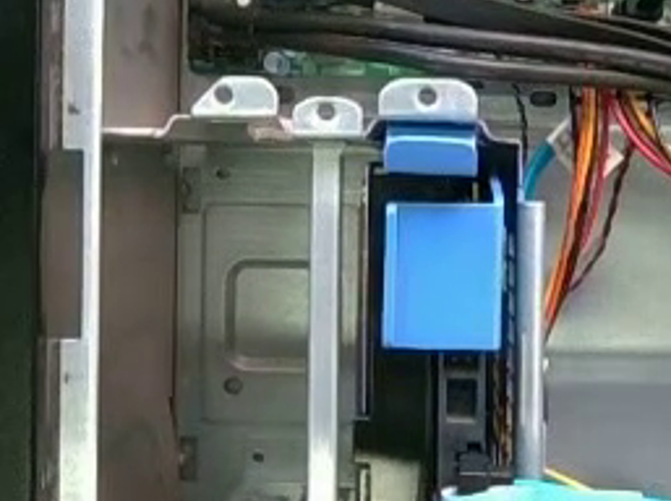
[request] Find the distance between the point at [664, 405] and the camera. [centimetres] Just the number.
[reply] 33.8
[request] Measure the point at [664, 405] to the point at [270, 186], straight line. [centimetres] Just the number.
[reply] 14.8
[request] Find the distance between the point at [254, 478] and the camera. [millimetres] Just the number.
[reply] 347
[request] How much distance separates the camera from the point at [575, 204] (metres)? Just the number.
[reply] 0.265
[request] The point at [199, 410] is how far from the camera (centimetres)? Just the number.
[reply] 34.6
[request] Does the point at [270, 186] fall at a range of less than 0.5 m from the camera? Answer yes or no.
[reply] yes
